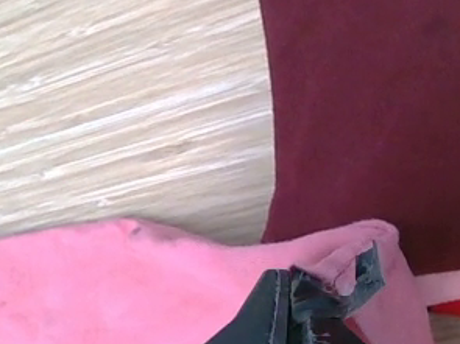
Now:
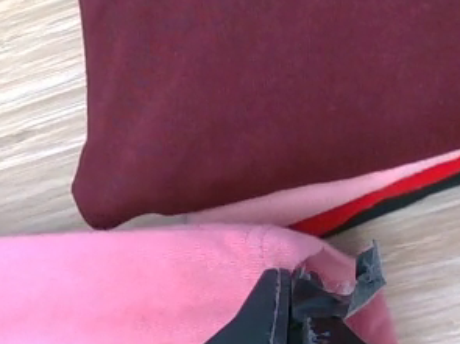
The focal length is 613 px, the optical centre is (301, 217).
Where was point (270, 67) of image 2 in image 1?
out of view
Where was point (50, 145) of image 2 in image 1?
[212, 159]
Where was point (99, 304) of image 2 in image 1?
hidden
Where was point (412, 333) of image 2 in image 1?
out of view
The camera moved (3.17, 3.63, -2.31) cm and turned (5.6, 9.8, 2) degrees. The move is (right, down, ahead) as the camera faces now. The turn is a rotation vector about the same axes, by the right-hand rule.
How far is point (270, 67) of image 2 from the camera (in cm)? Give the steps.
In image 1: out of view, so can't triangulate
Estimated depth ≈ 17.5 cm
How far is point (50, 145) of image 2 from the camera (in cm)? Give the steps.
In image 1: (212, 159)
Lens distortion: small
Without the rotation = (212, 159) rotated by (-5.6, -9.8, -2) degrees = (101, 223)
Disparity in y = 223 - 145 = 78 px
Pixels from centre = 223 - 217 = 6 px
Depth = (focal length × move down - pixels from centre × move ahead) / disparity = (613 × 3.63 - 6 × (-2.31)) / 78 = (2225.19 - (-13.86)) / 78 = 2239.05 / 78 = 28.7 cm
